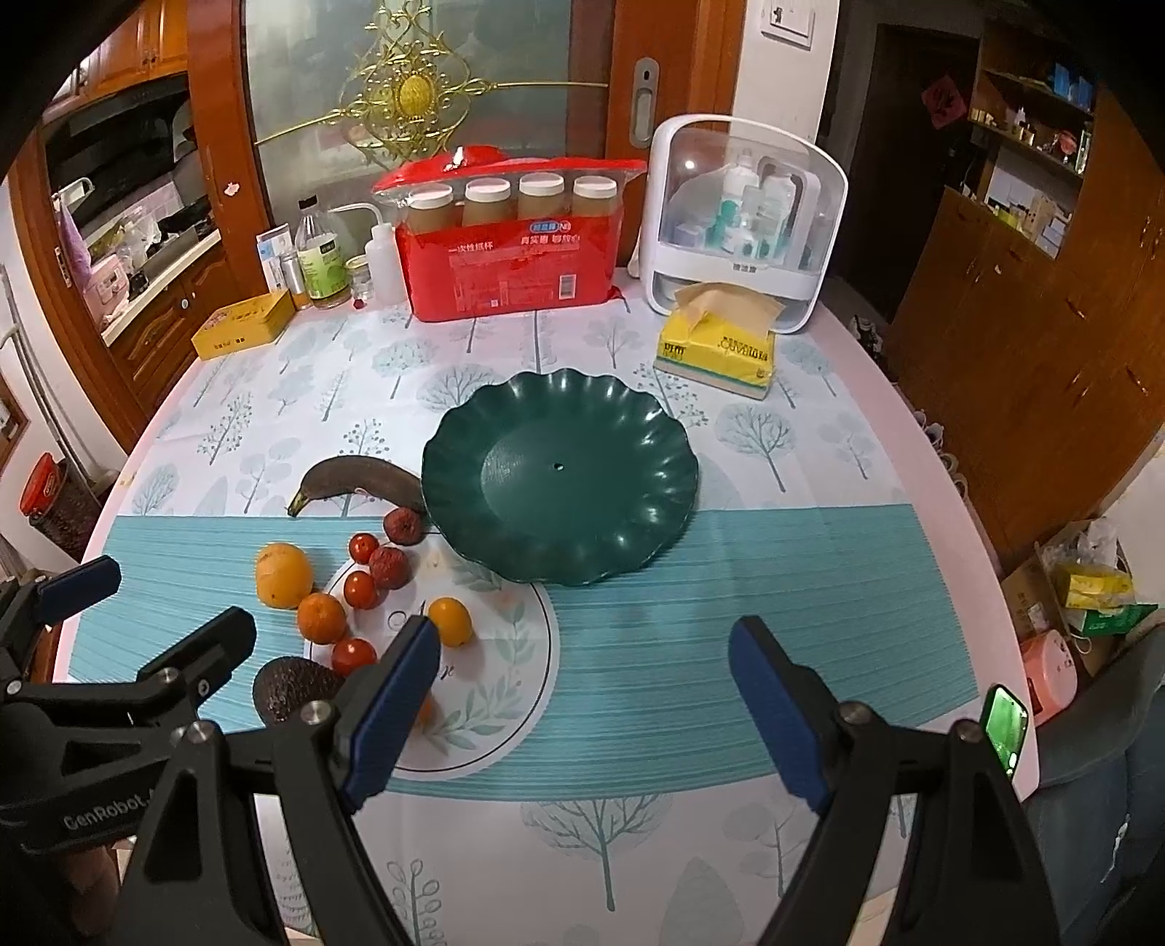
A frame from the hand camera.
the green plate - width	23.8cm
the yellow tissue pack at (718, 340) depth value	45.9cm
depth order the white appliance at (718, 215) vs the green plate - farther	The white appliance
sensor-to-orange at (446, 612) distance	29.2cm
